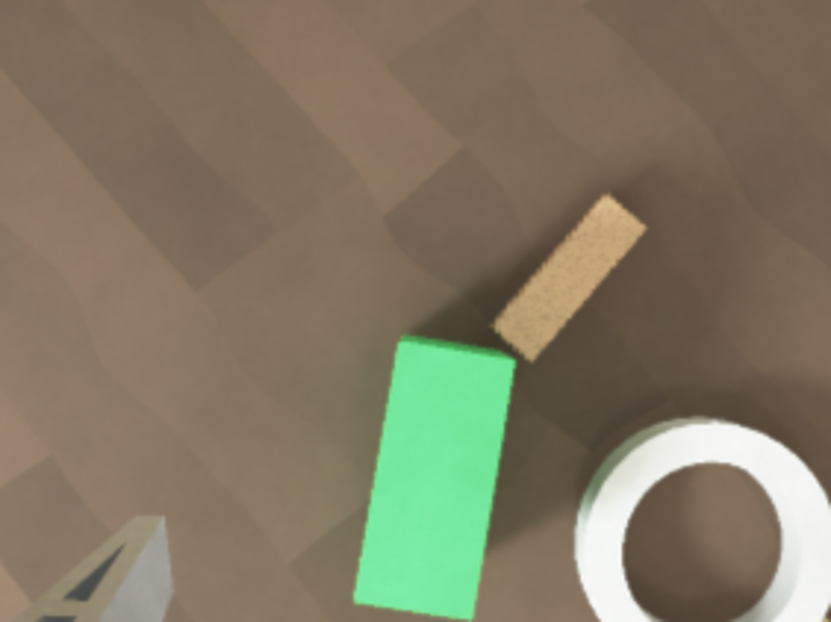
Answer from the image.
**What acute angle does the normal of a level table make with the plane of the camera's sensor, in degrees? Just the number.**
89

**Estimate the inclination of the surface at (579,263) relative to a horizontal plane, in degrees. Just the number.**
0

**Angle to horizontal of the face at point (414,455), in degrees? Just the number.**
0

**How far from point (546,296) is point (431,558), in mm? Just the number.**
122

